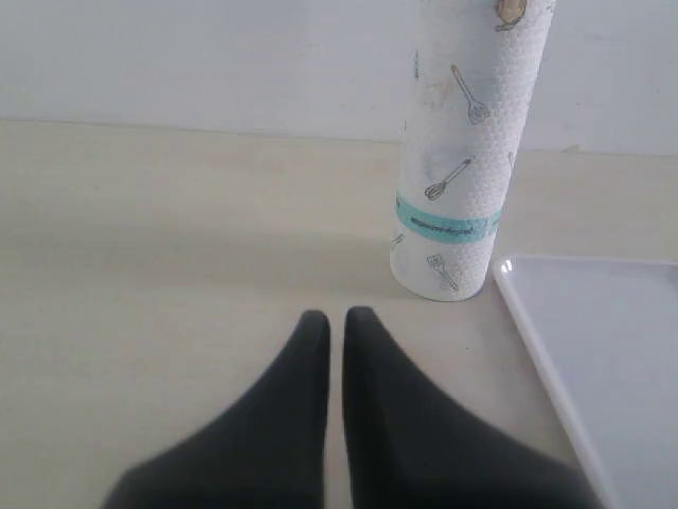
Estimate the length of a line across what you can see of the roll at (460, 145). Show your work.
Actual span ≈ 7.7 cm
Endpoints: (405, 139), (516, 153)
Span in pixels = √((516 − 405)² + (153 − 139)²) = 112 px
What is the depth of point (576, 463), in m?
0.308
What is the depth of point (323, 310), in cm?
40.4
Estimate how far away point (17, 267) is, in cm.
42.3
